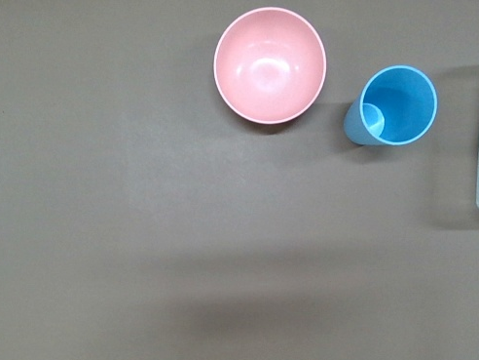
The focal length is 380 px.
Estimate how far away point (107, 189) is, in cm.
52.2
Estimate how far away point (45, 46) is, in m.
0.503
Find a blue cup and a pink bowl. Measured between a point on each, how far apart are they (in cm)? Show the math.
Blue cup: pixel (392, 104), depth: about 47.2 cm
Pink bowl: pixel (271, 65), depth: about 48.7 cm
Gap across the image: about 16.2 cm
Depth gap = 48.7 - 47.2 = 1.5 cm
Distance = sqrt(gap across the image^2 + depth gap^2) = sqrt(16.2^2 + 1.5^2) = 16.3 cm
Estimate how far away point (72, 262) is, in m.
0.534
